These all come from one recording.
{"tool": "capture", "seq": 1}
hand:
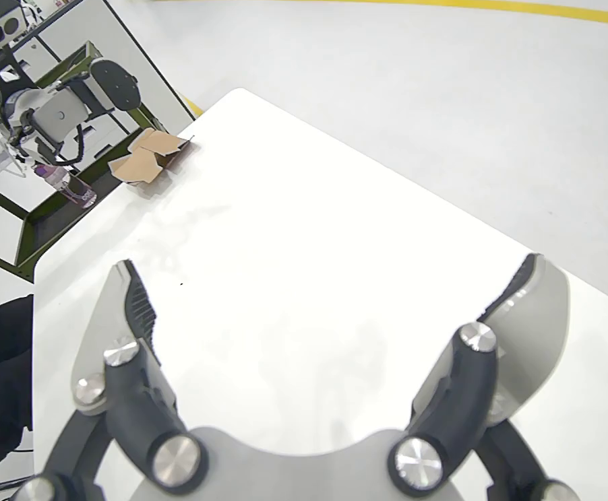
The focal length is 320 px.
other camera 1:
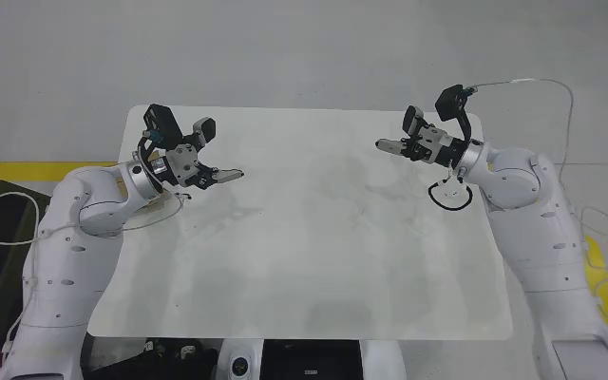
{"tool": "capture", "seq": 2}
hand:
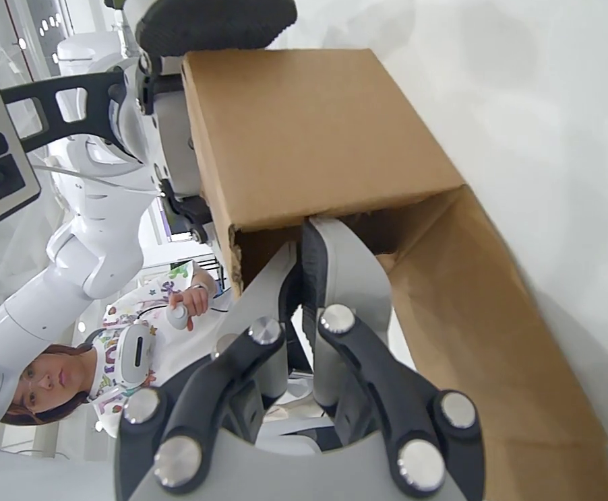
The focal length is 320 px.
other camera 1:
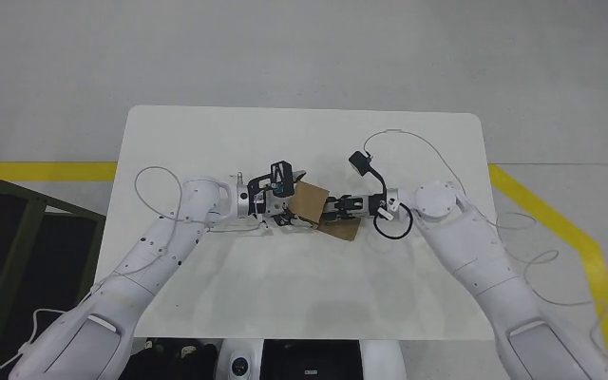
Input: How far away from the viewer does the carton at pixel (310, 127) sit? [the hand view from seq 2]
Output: ~10.6 cm
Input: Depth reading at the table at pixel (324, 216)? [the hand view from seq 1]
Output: ~40.6 cm
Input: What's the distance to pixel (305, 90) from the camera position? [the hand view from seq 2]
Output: ~11.3 cm
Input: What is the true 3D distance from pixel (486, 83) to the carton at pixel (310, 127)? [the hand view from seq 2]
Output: ~5.4 cm
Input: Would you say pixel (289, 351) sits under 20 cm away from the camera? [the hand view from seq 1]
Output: no
